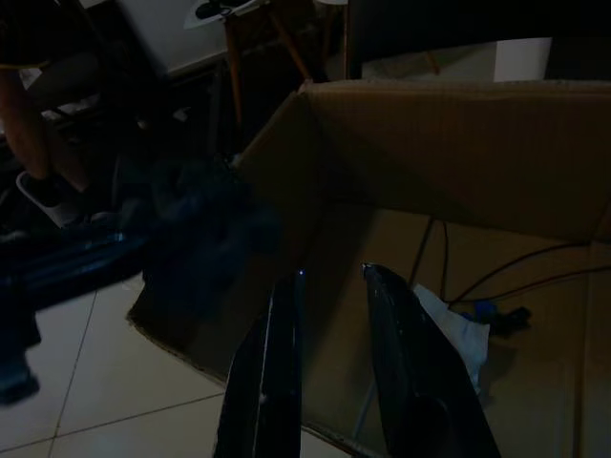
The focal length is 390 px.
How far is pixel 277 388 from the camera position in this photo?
0.067m

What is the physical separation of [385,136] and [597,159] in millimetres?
188

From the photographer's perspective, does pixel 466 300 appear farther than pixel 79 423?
No

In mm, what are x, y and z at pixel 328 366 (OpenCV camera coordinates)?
(24, 146, 399)

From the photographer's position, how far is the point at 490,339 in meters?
0.373

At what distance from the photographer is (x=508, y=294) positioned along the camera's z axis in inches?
15.65

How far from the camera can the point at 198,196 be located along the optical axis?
19.6 cm

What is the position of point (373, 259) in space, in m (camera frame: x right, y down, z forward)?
(0.081, 0.041, 0.463)

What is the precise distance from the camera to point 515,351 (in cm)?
36.0

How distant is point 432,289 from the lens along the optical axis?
16.63 inches

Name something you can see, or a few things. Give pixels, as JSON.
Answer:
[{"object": "scrap", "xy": [449, 325]}]

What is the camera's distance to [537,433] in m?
0.318

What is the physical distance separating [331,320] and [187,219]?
27.7 cm

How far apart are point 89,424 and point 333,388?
82.0cm

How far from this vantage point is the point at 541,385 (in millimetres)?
338

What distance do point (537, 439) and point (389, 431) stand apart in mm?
327

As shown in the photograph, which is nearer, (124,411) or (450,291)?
(450,291)
